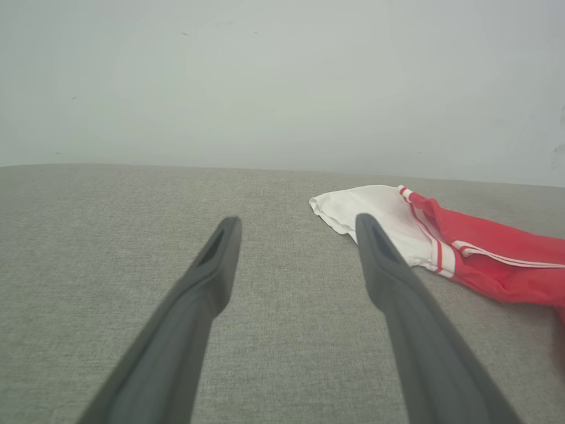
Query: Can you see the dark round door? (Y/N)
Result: N
Query: At which pixel can you see the garment, and how far away, in cm?
Result: x=514, y=270, 22.3 centimeters
Query: camera to the surface at x=135, y=30 distance pls
Use cm.
Result: about 47.9 centimeters
